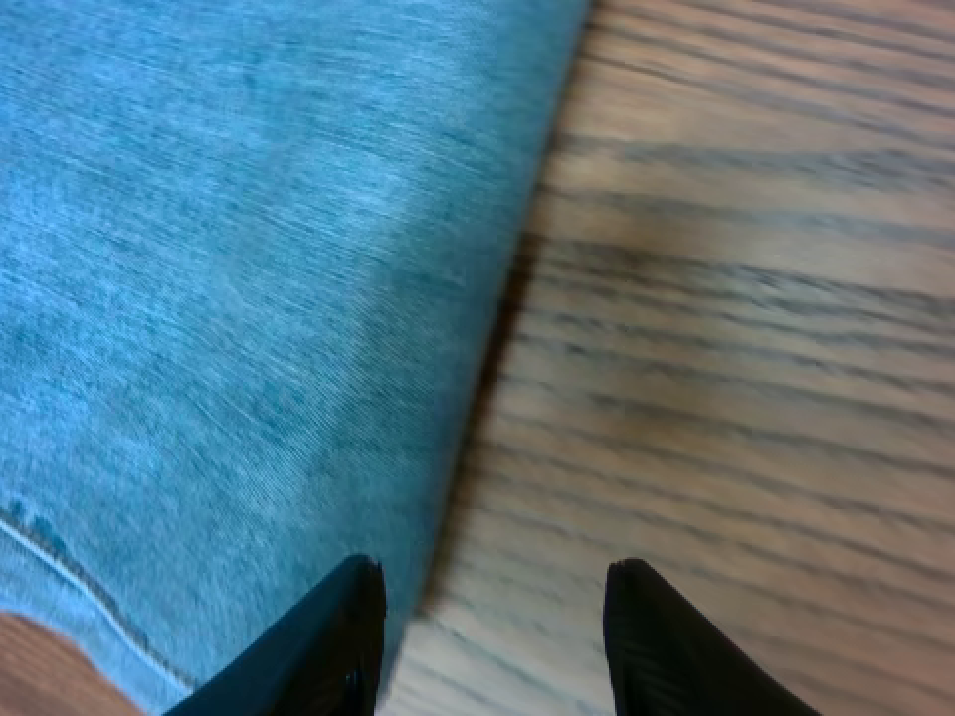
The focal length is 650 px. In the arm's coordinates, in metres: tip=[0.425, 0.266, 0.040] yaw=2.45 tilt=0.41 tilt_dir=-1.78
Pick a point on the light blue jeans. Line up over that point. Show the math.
Light blue jeans: at (193, 189)
Going straight down, the gripper lands at: (533, 503)
Offset right in the image ≈ -0.081 m
Offset up in the image ≈ 0.069 m
Image right, in the arm's axes = (cos(yaw), sin(yaw)) = (cos(2.45), sin(2.45)) = (-0.770, 0.638)
Image up, in the arm's axes = (-sin(yaw), cos(yaw)) = (-0.638, -0.770)
Move = offset right * image right + offset up * image up = -0.081 * (-0.770, 0.638) + 0.069 * (-0.638, -0.770) = (0.018, -0.105) m
Target = tip + move = (0.425, 0.266) + (0.018, -0.105) = (0.443, 0.161) m
Distance to move = sqrt(0.018^2 + (-0.105)^2) = 0.107 m
Lined up before moving (within 0.02 m)? 0.107 >= 0.02, so no
